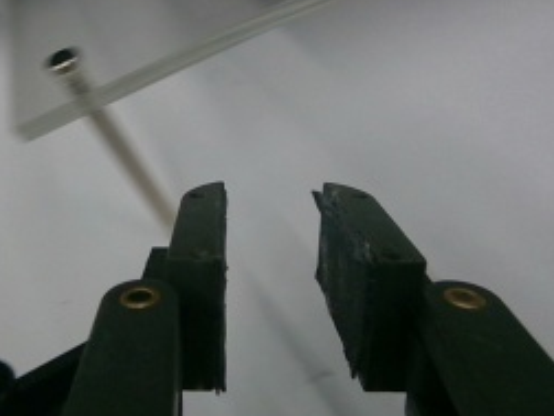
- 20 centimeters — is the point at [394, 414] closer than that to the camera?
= Yes.
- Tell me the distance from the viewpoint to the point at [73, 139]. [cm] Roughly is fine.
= 19
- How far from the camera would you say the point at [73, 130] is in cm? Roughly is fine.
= 19
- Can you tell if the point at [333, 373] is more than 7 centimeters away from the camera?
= Yes.
